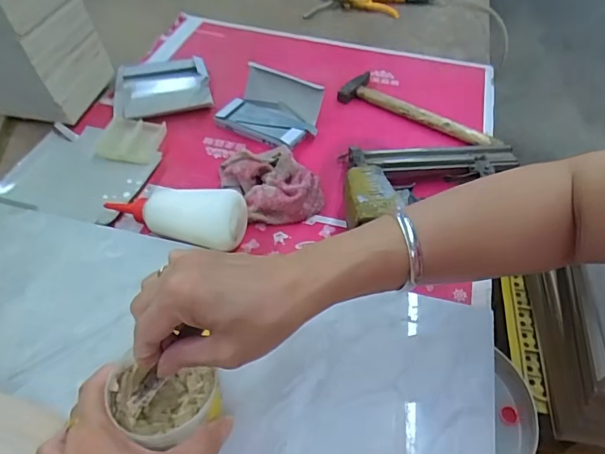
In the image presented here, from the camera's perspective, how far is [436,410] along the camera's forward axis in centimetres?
38.5

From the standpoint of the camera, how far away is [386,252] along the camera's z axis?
30.9 cm

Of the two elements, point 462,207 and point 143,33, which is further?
point 143,33

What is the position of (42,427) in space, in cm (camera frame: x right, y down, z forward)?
(-19.5, 15.1, 36.5)

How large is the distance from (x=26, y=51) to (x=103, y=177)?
0.533ft

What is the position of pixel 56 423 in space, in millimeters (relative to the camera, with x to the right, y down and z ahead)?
(-189, 152, 373)

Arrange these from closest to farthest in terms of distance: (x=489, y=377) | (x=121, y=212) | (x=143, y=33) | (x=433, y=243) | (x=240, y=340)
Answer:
(x=240, y=340)
(x=433, y=243)
(x=489, y=377)
(x=121, y=212)
(x=143, y=33)

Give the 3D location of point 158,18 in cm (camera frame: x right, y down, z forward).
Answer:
(-31.2, -45.3, 103.7)

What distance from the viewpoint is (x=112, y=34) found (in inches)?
43.97

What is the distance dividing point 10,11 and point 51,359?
37.7cm

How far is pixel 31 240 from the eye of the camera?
502mm

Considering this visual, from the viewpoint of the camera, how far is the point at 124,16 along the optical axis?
1069 millimetres

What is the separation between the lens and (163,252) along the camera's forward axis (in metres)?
0.491

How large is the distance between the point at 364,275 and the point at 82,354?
0.269 metres

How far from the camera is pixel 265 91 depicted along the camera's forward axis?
687 millimetres

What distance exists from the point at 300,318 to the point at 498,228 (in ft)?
0.503

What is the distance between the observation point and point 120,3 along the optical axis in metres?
1.044

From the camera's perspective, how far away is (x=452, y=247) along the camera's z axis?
32.5 cm

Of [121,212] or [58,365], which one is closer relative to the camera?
[58,365]

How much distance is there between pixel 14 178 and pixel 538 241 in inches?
22.85

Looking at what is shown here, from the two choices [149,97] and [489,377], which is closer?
[489,377]

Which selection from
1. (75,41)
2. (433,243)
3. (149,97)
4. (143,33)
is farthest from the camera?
(143,33)

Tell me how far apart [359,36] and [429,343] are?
70.5cm
